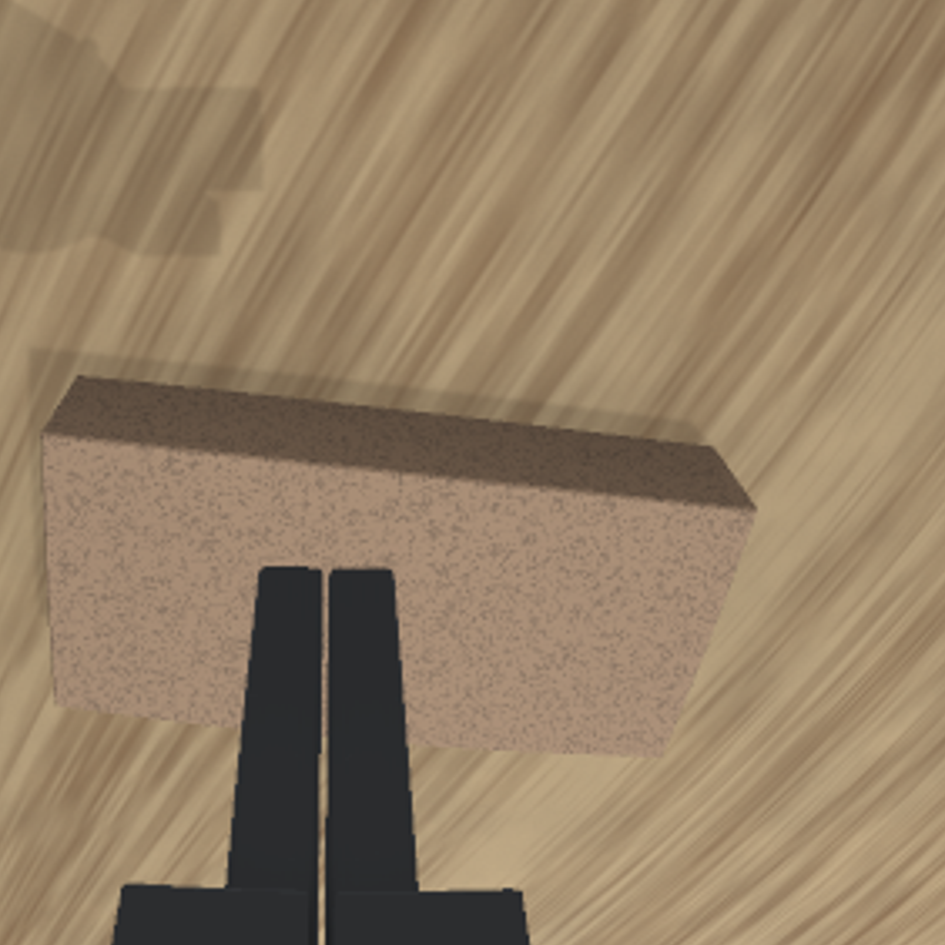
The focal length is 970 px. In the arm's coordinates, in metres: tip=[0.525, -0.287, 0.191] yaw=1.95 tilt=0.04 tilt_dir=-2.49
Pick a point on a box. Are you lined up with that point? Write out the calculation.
Box: pixel (470, 517)
Where the gripper would land: (335, 336)
Offset right in the picture ≈ 0.039 m
Offset up in the picture ≈ -0.036 m
Picture right, in the arm's axes = (cos(yaw), sin(yaw)) = (cos(1.95), sin(1.95)) = (-0.370, 0.929)
Picture up, in the arm's axes = (-sin(yaw), cos(yaw)) = (-0.929, -0.370)
Move = offset right · picture right + offset up · picture up = 0.039 · (-0.370, 0.929) + (-0.036) · (-0.929, -0.370) = (0.019, 0.050) m
Target = tip + move = (0.525, -0.287) + (0.019, 0.050) = (0.544, -0.237) m
Distance to move = √(0.019² + 0.050²) = 0.053 m
Lined up (within 0.02 m)? 0.053 ≥ 0.02, so no
